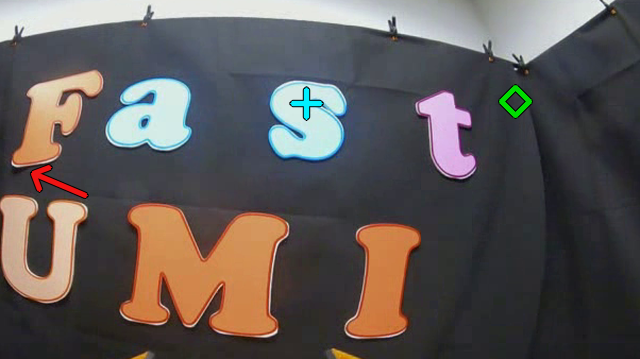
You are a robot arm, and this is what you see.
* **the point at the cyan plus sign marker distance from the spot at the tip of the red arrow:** 29.5 inches.
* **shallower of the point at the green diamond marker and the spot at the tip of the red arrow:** The spot at the tip of the red arrow.
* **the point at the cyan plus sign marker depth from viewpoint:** 33.5 inches.
